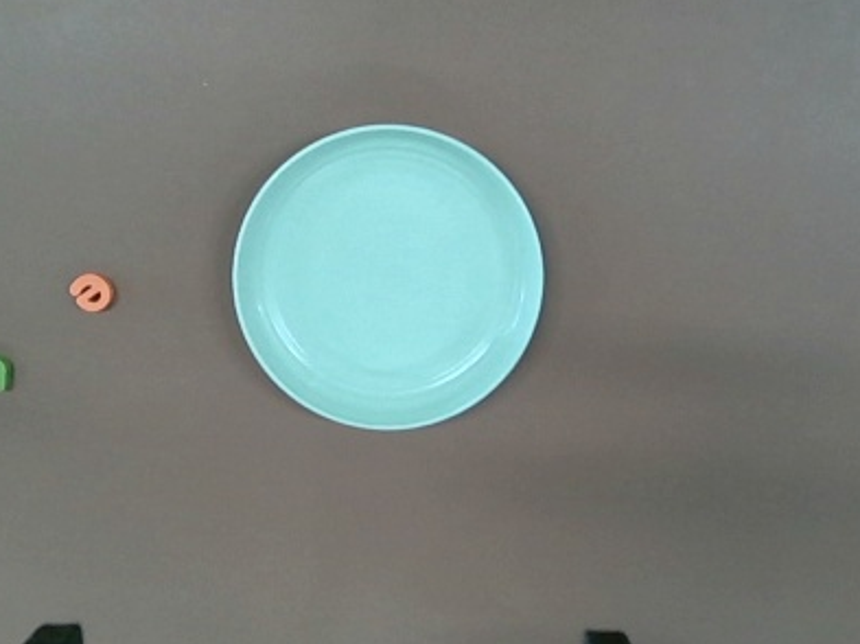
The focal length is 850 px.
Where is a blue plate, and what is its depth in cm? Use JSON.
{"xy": [388, 250], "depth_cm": 55.8}
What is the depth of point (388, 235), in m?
0.555
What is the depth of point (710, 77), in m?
0.535
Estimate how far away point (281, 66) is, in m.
0.534
